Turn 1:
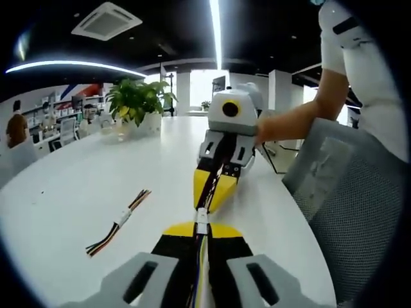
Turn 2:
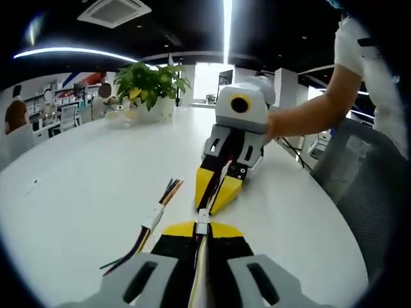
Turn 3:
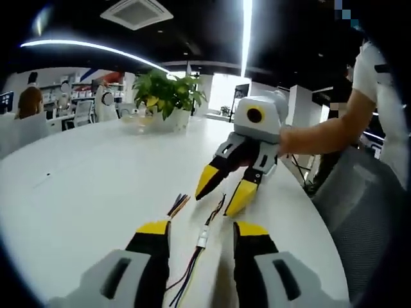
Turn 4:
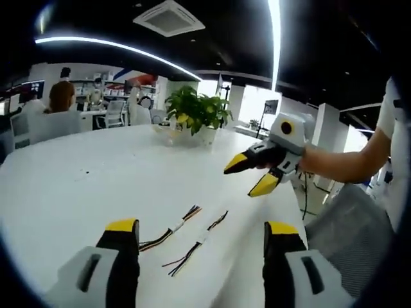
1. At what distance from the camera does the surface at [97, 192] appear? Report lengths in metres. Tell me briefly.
0.24 m or so.
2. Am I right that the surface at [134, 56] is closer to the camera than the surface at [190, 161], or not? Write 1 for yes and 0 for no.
0
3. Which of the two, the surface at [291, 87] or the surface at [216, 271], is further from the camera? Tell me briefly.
Probably the surface at [291, 87].
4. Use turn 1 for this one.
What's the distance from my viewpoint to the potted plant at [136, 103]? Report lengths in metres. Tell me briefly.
Looks like 0.55 m.
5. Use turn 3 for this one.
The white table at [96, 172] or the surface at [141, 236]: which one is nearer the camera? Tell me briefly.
the surface at [141, 236]
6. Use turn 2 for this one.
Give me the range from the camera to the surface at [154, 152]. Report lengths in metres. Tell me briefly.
0.29 m or so.
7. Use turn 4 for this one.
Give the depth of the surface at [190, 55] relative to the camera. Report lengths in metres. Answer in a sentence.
The camera is 3.70 m from the surface at [190, 55].
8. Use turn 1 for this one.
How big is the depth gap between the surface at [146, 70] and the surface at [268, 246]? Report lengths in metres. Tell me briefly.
Around 4.66 m, I think.
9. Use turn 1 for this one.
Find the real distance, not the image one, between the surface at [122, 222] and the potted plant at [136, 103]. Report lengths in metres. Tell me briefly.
Straight line: 0.57 m.
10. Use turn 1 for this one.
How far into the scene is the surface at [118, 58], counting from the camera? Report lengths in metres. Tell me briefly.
Maybe 3.10 m.
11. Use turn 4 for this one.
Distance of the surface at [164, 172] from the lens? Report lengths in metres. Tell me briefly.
0.41 m from the camera.
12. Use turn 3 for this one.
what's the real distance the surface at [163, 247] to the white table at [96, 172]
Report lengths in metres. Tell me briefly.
Around 0.25 m, point to point.
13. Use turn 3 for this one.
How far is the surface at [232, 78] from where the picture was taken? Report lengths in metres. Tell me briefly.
Close to 4.83 m.
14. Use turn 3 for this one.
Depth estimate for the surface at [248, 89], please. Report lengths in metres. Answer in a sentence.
Its depth is about 2.47 m.
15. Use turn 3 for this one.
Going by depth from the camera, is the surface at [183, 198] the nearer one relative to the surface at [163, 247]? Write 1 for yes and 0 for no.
0
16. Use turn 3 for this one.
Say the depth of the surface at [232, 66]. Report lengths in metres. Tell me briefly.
Roughly 4.23 m.
